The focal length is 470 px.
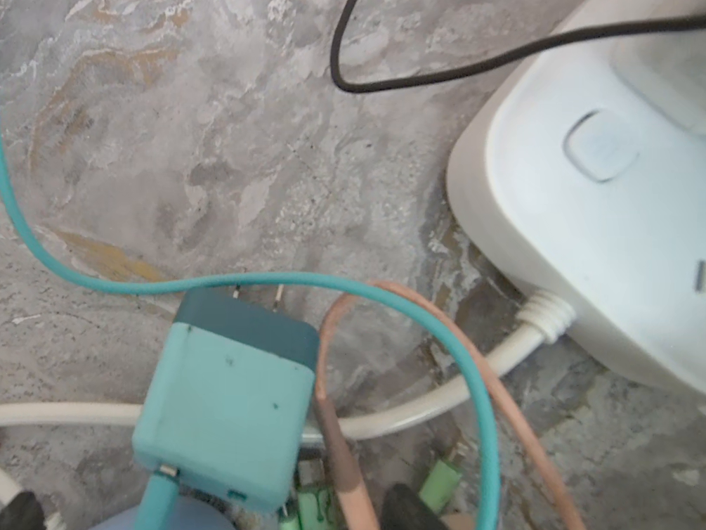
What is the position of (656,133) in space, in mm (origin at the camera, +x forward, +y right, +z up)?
(147, 73, 32)

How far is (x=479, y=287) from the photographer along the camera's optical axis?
0.17 meters

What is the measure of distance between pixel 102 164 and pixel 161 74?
0.119ft

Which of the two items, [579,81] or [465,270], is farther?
[465,270]

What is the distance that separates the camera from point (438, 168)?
169 mm

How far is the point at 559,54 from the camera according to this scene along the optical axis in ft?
0.47

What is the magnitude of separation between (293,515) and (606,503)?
0.307ft

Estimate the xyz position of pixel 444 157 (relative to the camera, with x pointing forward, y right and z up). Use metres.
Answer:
(0.170, 0.027, 0.033)

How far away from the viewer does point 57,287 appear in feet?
0.46

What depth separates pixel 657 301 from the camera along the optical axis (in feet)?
0.48

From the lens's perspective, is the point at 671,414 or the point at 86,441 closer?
the point at 86,441

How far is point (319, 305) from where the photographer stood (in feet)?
0.52

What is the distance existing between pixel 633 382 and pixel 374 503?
0.283ft

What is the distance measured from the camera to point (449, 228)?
0.17m

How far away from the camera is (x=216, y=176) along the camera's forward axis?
154mm

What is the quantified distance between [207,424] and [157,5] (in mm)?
134

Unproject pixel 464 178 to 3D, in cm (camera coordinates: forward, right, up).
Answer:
(15.0, 2.9, 2.3)

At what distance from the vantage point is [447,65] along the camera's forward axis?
17.2 cm

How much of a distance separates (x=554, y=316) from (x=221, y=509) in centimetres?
11.1

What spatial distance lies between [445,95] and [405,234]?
0.151 ft
